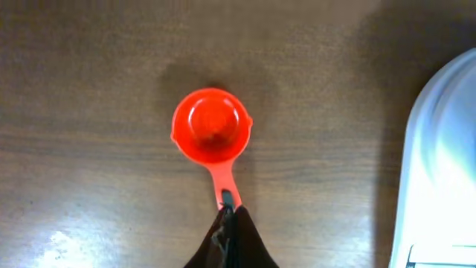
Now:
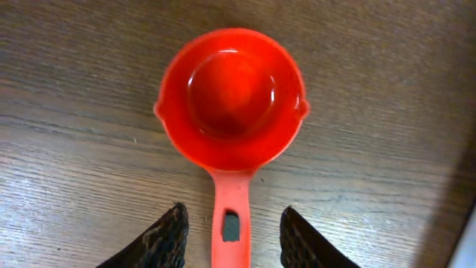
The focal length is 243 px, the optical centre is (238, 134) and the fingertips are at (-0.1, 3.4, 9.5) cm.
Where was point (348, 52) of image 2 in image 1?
[281, 80]
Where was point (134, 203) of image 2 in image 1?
[169, 194]
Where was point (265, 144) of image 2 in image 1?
[237, 145]
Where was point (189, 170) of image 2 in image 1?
[198, 169]
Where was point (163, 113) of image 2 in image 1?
[176, 138]
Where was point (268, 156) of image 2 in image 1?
[238, 151]
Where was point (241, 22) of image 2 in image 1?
[214, 77]
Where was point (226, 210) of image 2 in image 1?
[221, 189]
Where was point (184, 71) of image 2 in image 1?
[184, 114]
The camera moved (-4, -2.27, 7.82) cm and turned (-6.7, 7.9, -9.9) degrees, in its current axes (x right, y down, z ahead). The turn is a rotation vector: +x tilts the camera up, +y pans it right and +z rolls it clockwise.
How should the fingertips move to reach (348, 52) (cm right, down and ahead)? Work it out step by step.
In image 1: (281, 80)
Lens distortion: small
Without the rotation = (281, 80) rotated by (6.7, -7.9, 9.9) degrees = (259, 56)
Disparity in x = 259 − 348 = -89 px
Pixels from centre = 259 − 238 = 21 px
Depth = (focal length × move right − pixels from centre × move ahead) / disparity = (243 × (-4) − 21 × 7.82) / (-89) = (-972 − 164.22) / (-89) = -1136.22 / (-89) = 12.8 cm
Right of the camera = (x − centre x) × depth / focal length = (348 − 238) × 12.8 / 243 = 5.8 cm
Down from the camera = (y − centre y) × depth / focal length = (52 − 134) × 12.8 / 243 = -4.3 cm
Offset = (right, down, depth) − fingertips = (5.8, -4.3, 12.8) − (-0.1, 3.4, 9.5) = (5.9, -7.7, 3.3) cm
If I closed now, would that point be between the fingertips? no
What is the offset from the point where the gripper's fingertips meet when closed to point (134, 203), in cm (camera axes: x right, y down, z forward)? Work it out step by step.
In image 1: (169, 194)
Lens distortion: small
Without the rotation = (169, 194) rotated by (6.7, -7.9, 9.9) degrees = (126, 151)
Disparity in y = 151 − 203 = -52 px
Pixels from centre = 151 − 134 = 17 px
Depth = (focal length × move down − pixels from centre × move ahead) / disparity = (243 × (-2.27) − 17 × 7.82) / (-52) = (-551.61 − 132.94) / (-52) = -684.55 / (-52) = 13.2 cm
Right of the camera = (x − centre x) × depth / focal length = (134 − 238) × 13.2 / 243 = -5.6 cm
Down from the camera = (y − centre y) × depth / focal length = (203 − 134) × 13.2 / 243 = 3.7 cm
Offset = (right, down, depth) − fingertips = (-5.6, 3.7, 13.2) − (-0.1, 3.4, 9.5) = (-5.5, 0.3, 3.7) cm
If I closed now, would that point be between the fingertips? no
